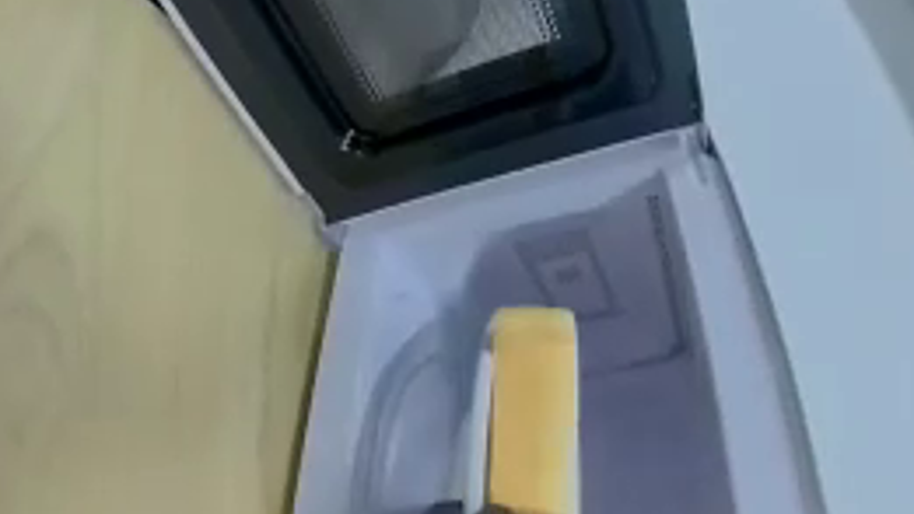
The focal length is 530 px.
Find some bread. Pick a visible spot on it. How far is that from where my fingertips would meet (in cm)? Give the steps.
Where the fingertips would meet: at (441, 500), depth: about 10.7 cm
Bread: at (534, 393), depth: about 12.6 cm
Ahead = object depth - fingertip depth = 12.6 - 10.7 = 1.9 cm
Right of the fingertips: about 2.1 cm
Down from the fingertips: about -1.9 cm
Total distance = sqrt(ahead^2 + right^2 + down^2) = sqrt(1.9^2 + 2.1^2 + (-1.9)^2) = 3.4 cm
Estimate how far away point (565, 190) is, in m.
0.304
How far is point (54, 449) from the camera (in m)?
0.165
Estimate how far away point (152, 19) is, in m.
0.243
